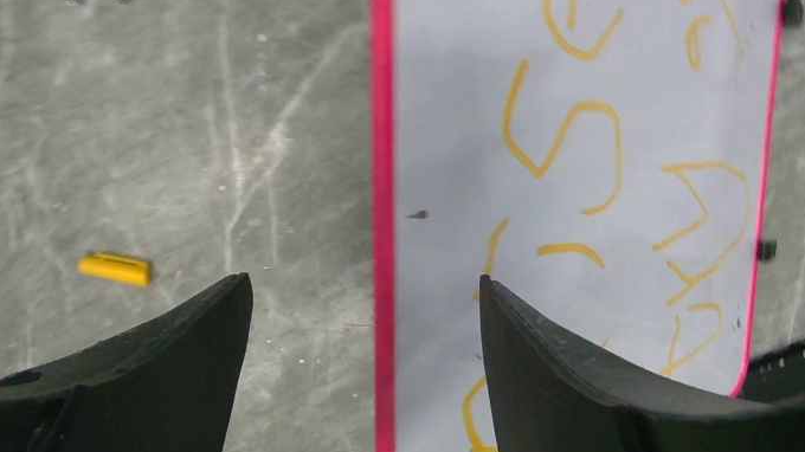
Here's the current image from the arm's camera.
Query: Measured horizontally, which side edge of the photo is a longer distance from the yellow marker cap seen at 105,265: left or right?
Result: right
Query: If an object sitting exactly at the photo's centre swapped places with the board seen at 577,52, which way would that object move, left or right?
Result: right
